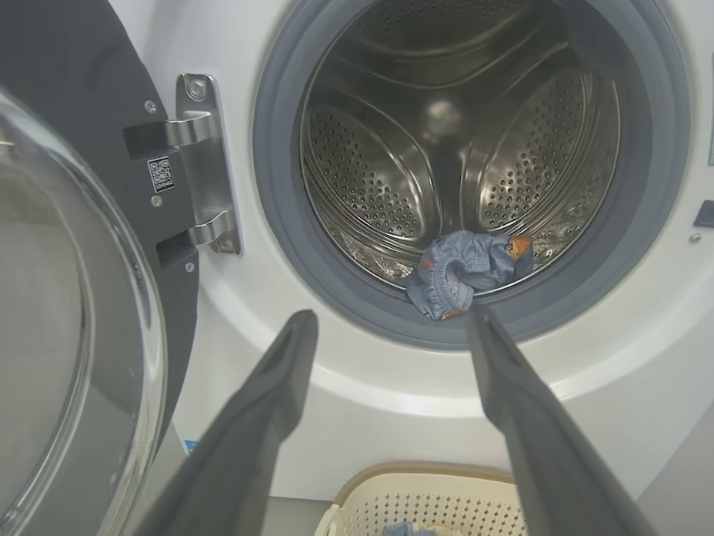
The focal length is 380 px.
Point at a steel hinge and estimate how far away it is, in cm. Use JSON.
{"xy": [195, 134], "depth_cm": 26.1}
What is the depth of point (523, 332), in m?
0.369
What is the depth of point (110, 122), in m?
0.197
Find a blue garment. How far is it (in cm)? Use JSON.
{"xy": [468, 265], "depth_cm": 42.0}
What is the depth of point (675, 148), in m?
0.274
